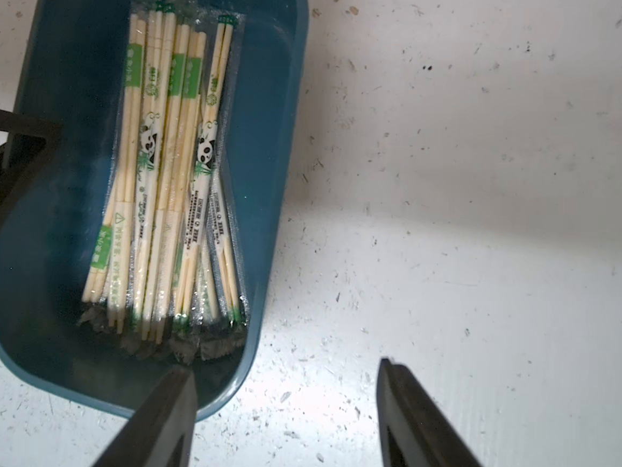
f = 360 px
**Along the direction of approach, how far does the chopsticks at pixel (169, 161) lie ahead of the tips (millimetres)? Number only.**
169

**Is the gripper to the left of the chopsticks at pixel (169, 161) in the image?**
No.

